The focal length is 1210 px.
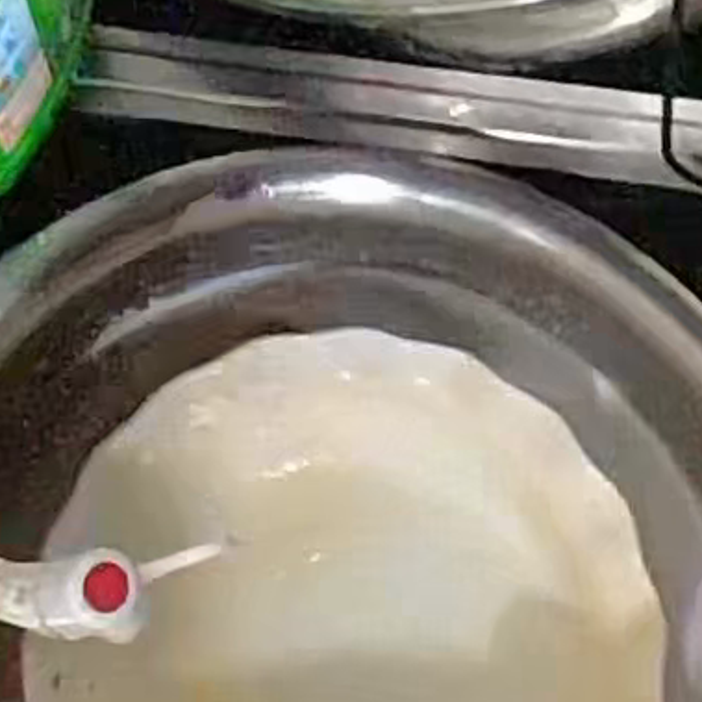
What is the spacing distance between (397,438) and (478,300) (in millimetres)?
95

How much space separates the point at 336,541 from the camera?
624 mm

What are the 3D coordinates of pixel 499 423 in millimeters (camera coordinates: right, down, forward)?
(72, 34, 600)

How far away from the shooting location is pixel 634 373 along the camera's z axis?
64.3cm

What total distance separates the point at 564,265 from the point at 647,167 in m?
0.080

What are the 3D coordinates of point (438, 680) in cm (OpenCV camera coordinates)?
(4.1, 15.5, 59.9)

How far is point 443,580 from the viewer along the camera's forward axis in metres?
0.609

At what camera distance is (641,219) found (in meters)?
0.644

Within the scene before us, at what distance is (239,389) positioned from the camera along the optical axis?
622 millimetres

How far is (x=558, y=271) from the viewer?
0.635 metres

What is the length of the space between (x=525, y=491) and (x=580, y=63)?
245 millimetres

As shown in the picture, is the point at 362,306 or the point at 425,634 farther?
the point at 362,306

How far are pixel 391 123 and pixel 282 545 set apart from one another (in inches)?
9.11

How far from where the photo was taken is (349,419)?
0.620m

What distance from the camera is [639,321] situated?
0.629 meters

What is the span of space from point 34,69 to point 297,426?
0.222m

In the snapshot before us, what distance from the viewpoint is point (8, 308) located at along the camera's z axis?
23.54 inches

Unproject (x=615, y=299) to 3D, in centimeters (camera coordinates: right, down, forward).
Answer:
(13.6, -2.8, 62.7)

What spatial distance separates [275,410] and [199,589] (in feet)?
0.320
